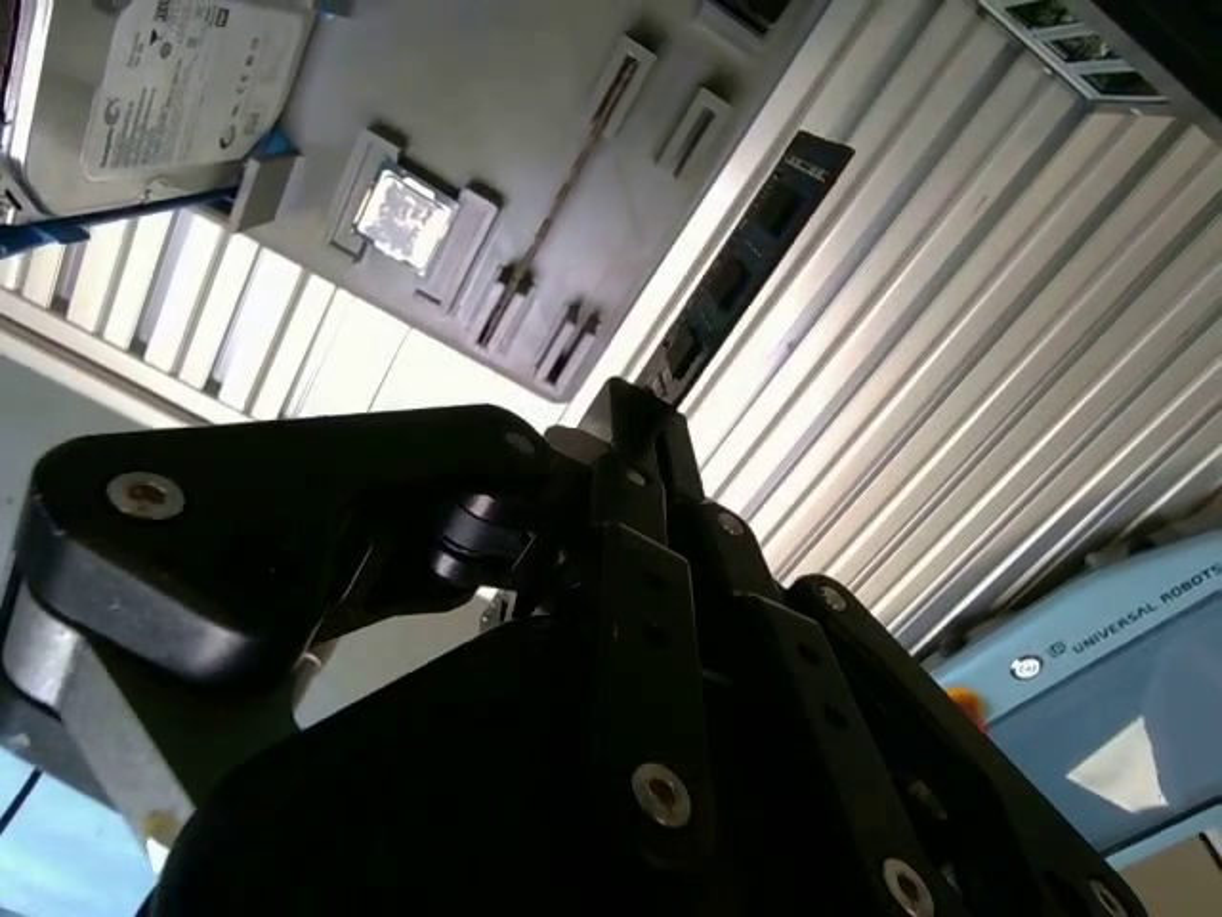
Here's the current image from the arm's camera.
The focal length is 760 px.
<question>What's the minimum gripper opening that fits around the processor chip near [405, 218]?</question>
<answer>3.7 centimetres</answer>
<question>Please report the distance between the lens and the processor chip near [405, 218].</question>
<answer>32.8 centimetres</answer>
